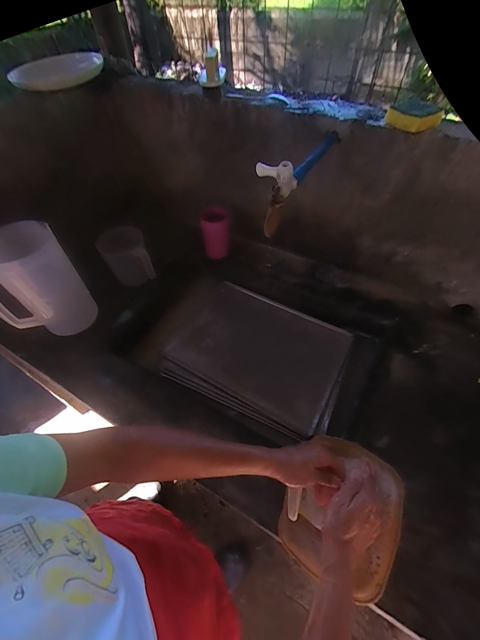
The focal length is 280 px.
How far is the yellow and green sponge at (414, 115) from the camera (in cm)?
55.3
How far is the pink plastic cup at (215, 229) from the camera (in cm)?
90.6
